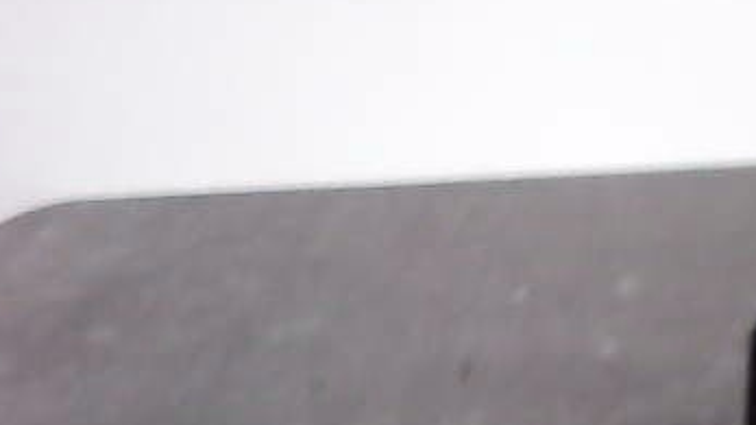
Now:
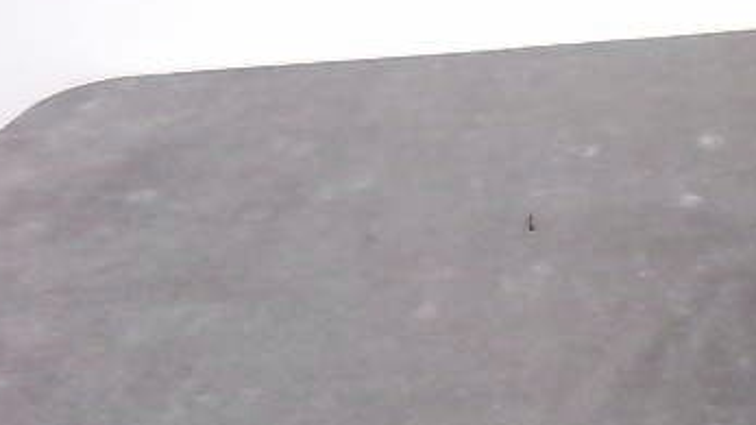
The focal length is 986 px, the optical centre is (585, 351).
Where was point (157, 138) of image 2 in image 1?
[114, 270]
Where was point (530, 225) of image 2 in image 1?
[465, 372]
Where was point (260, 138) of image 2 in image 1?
[213, 272]
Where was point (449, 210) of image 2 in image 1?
[392, 355]
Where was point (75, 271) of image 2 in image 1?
[40, 415]
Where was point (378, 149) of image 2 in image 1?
[324, 287]
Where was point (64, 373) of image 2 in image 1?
out of view
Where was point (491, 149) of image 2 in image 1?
[430, 290]
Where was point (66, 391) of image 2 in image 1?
out of view
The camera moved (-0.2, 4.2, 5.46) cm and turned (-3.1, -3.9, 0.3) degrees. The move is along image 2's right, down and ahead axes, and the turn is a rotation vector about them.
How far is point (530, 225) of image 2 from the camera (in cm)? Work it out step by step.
Same point in image 1: (465, 372)
Lens distortion: small
Without the rotation = (465, 372) rotated by (3.1, 3.9, -0.3) degrees = (533, 319)
Shift in y = 319 - 225 = 94 px
Pixels from centre = 319 - 351 = -32 px
Depth = (focal length * move down - pixels from centre * move ahead) / shift = (986 * 4.2 - (-32) * 5.46) / 94 = (4141.2 - (-174.72)) / 94 = 4315.92 / 94 = 45.9 cm
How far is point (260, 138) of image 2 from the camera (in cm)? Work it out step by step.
Same point in image 1: (213, 272)
Lens distortion: small
Without the rotation = (213, 272) rotated by (3.1, 3.9, -0.3) degrees = (285, 222)
Shift in y = 222 - 138 = 84 px
Pixels from centre = 222 - 351 = -129 px
Depth = (focal length * move down - pixels from centre * move ahead) / shift = (986 * 4.2 - (-129) * 5.46) / 84 = (4141.2 - (-704.34)) / 84 = 4845.54 / 84 = 57.7 cm
